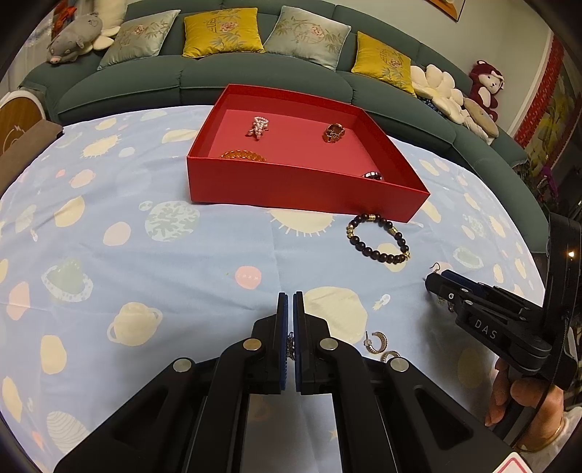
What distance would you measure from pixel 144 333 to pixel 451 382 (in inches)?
9.84

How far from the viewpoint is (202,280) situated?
152mm

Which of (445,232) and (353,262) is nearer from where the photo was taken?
(353,262)

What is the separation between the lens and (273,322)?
0.10m

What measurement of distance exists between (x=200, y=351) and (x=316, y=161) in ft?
0.82

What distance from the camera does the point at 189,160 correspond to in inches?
6.03

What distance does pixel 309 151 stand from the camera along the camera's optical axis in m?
0.29

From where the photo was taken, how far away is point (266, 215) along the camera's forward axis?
0.654ft

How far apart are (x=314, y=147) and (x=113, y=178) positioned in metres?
0.27

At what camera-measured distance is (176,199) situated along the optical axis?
190 mm

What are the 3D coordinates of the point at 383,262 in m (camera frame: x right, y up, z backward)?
(0.085, -0.016, -0.199)

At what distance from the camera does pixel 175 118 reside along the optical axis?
0.935ft

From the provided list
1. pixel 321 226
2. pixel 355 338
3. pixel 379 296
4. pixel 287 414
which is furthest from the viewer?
pixel 321 226

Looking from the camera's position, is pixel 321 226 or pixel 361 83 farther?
pixel 361 83

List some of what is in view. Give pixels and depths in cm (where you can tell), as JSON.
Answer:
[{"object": "silver ring", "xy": [373, 175]}, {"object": "red box", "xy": [302, 196], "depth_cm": 19.8}, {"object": "amber bracelet", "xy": [242, 155]}, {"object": "desk", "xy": [109, 255], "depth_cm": 14.1}, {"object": "gold ornament", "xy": [333, 132], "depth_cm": 31.8}]

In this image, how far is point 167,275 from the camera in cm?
14.7

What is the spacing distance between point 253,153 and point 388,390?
25.0cm

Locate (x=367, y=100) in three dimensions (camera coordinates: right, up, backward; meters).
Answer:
(0.320, 0.618, -0.784)
